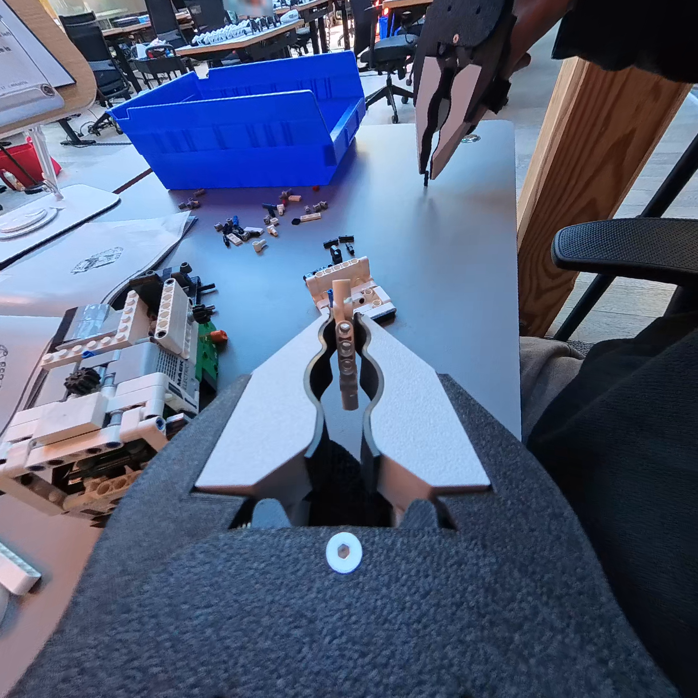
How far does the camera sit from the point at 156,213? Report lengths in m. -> 0.410 m.
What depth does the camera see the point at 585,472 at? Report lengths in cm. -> 19.4 cm.
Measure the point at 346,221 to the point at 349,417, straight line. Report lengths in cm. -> 24.1 cm.
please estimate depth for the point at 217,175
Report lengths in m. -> 0.416 m.
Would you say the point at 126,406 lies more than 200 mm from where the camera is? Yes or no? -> No.
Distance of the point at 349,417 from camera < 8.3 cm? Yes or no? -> No.
